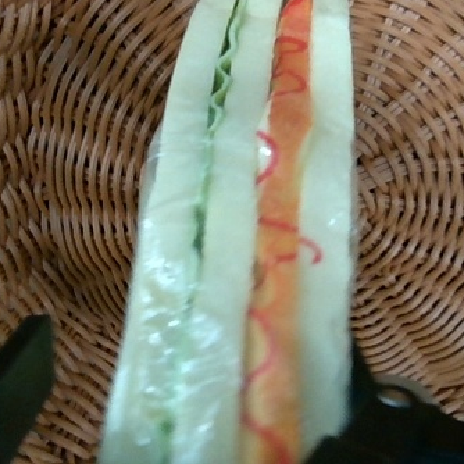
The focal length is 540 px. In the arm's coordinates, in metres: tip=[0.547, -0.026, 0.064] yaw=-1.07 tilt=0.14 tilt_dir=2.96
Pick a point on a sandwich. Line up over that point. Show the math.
Sandwich: pixel (246, 278)
Spot straight below the gripper: (210, 257)
Error right in the image ≈ 0.020 m
Error up in the image ≈ 0.040 m (measured parallel to the ground, though from here the point appears below the landing spot)
Image right, in the arm's axes = (cos(yaw), sin(yaw)) = (cos(-1.07), sin(-1.07)) = (0.480, -0.877)
Image up, in the arm's axes = (-sin(yaw), cos(yaw)) = (0.877, 0.480)
Move = error right × image right + error up × image up = 0.020 × (0.480, -0.877) + 0.040 × (0.877, 0.480) = (0.045, 0.002) m
New position = tip + move = (0.547, -0.026) + (0.045, 0.002) = (0.592, -0.024) m
Length of the move = √(0.045² + 0.002²) = 0.045 m
Lined up before the move (within 0.02 m)? 0.045 ≥ 0.02, so no
